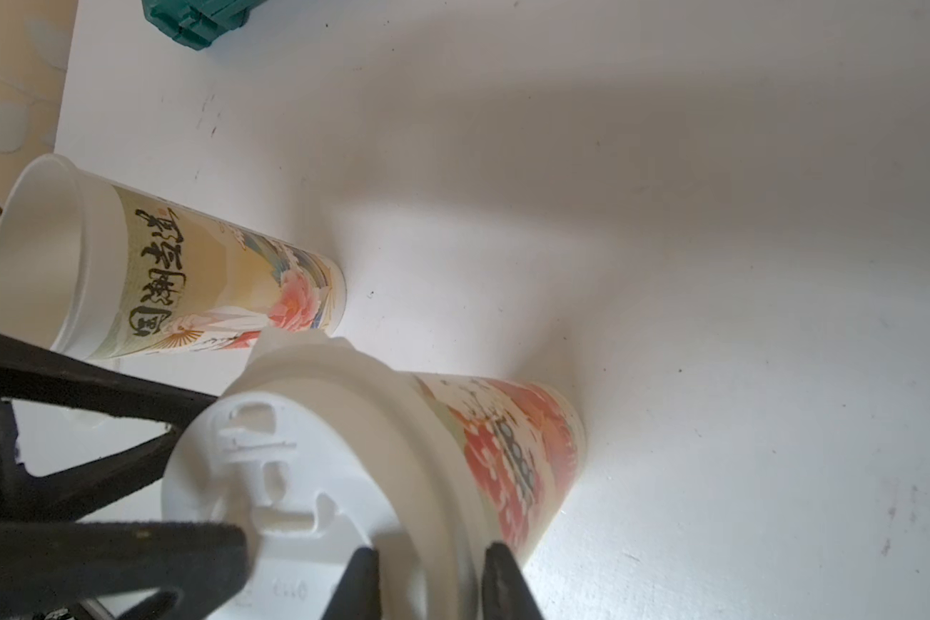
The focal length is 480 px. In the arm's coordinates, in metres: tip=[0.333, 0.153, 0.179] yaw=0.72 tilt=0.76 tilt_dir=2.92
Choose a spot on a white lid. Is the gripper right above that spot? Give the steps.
White lid: pixel (319, 458)
Where the gripper would land: (430, 572)
Gap right in the picture ≈ -0.027 m
Gap up in the picture ≈ 0.019 m
Picture right, in the arm's axes = (cos(yaw), sin(yaw)) = (cos(0.72), sin(0.72)) = (0.752, 0.659)
Picture up, in the arm's axes = (-sin(yaw), cos(yaw)) = (-0.659, 0.752)
Move = gap right × picture right + gap up × picture up = -0.027 × (0.752, 0.659) + 0.019 × (-0.659, 0.752) = (-0.033, -0.004) m
Target = tip + move = (0.333, 0.153) + (-0.033, -0.004) = (0.300, 0.149) m
Length of the move = √((-0.033)² + (-0.004)²) = 0.033 m
Lined up (within 0.02 m)? 0.033 ≥ 0.02, so no
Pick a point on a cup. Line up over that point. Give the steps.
Cup: pixel (123, 273)
Where the gripper would land: (430, 572)
Gap right in the picture ≈ -0.158 m
Gap up in the picture ≈ 0.073 m
Picture right, in the arm's axes = (cos(yaw), sin(yaw)) = (cos(0.72), sin(0.72)) = (0.752, 0.659)
Picture up, in the arm's axes = (-sin(yaw), cos(yaw)) = (-0.659, 0.752)
Move = gap right × picture right + gap up × picture up = -0.158 × (0.752, 0.659) + 0.073 × (-0.659, 0.752) = (-0.167, -0.049) m
Target = tip + move = (0.333, 0.153) + (-0.167, -0.049) = (0.166, 0.104) m
Length of the move = √((-0.167)² + (-0.049)²) = 0.174 m
Lined up already (within 0.02 m)? 0.174 ≥ 0.02, so no
